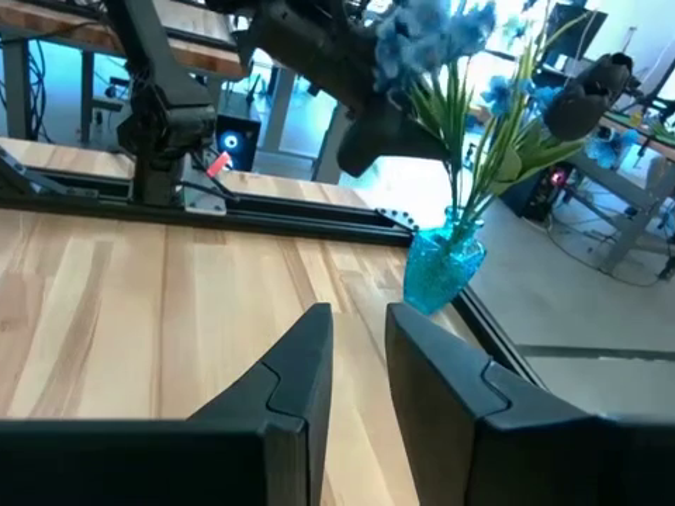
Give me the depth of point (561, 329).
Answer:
2270 millimeters
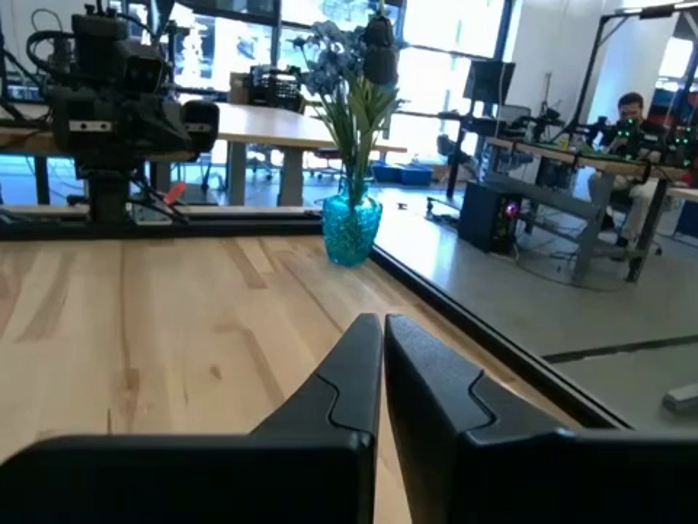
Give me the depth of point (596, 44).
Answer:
3719 millimeters
